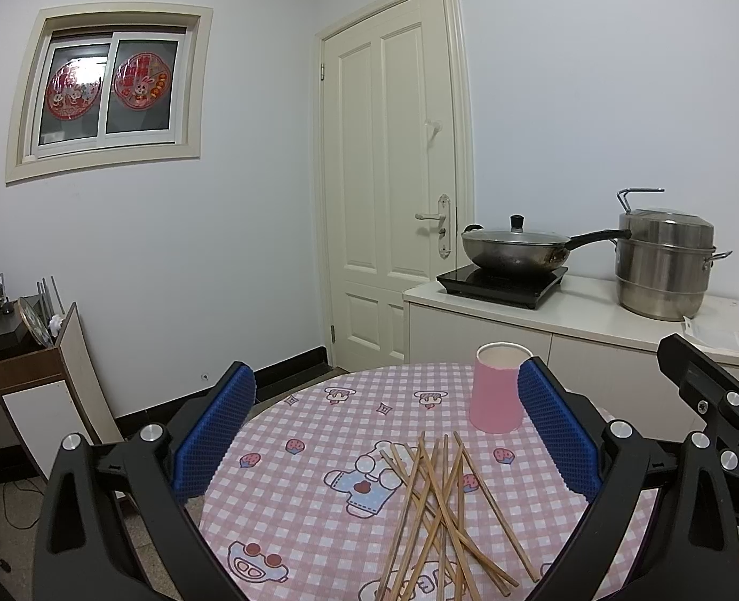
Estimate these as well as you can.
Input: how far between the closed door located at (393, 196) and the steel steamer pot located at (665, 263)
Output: roughly 1.118 metres
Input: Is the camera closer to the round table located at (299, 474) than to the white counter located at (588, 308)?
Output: yep
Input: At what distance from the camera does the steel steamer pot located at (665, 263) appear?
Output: roughly 0.487 metres
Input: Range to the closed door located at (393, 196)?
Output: roughly 1.397 metres
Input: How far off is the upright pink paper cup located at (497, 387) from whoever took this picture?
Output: roughly 0.390 metres
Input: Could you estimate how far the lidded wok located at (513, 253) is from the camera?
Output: roughly 0.732 metres
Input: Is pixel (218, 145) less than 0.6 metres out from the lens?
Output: nope
